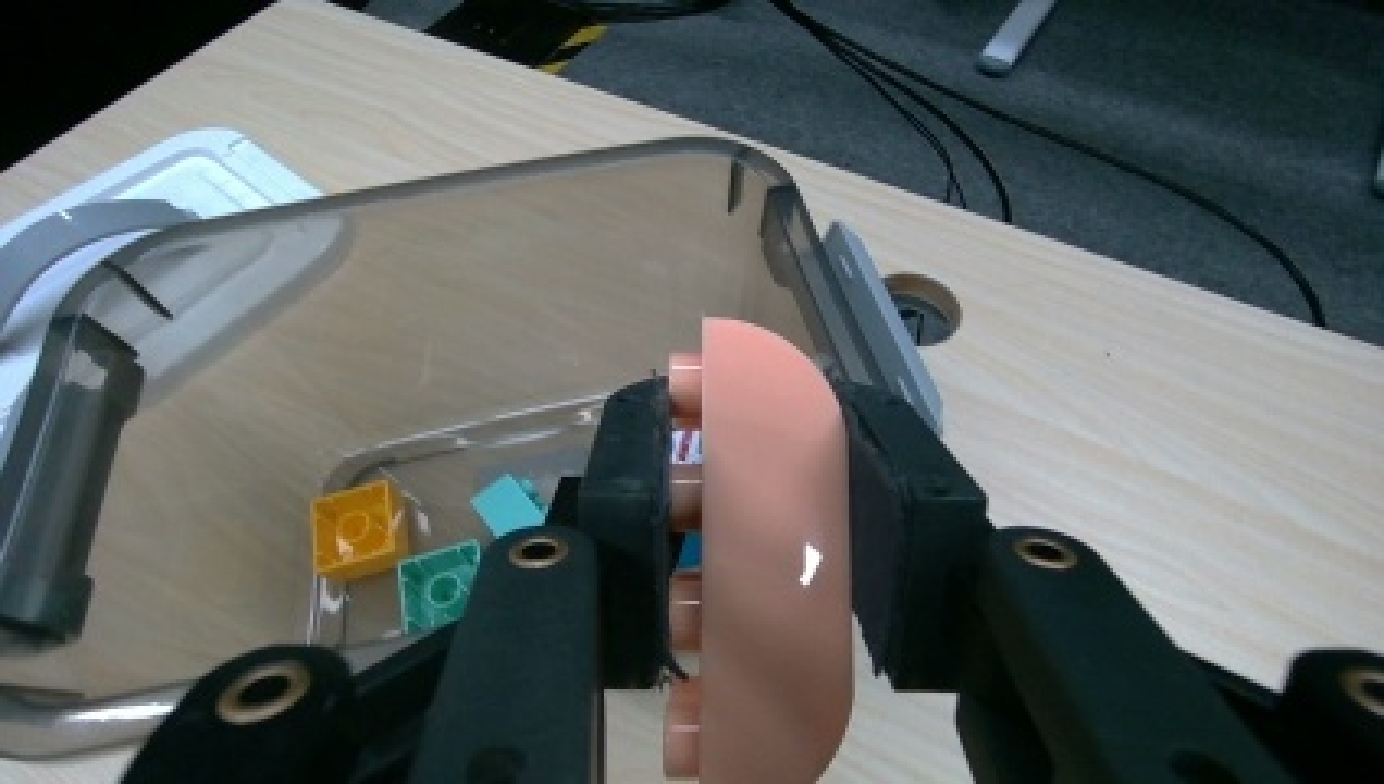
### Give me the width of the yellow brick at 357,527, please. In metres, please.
0.037 m

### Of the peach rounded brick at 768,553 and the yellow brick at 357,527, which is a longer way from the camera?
The yellow brick

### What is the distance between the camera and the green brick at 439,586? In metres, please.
0.277 m

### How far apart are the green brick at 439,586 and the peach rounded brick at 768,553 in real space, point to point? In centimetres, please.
22.6 cm

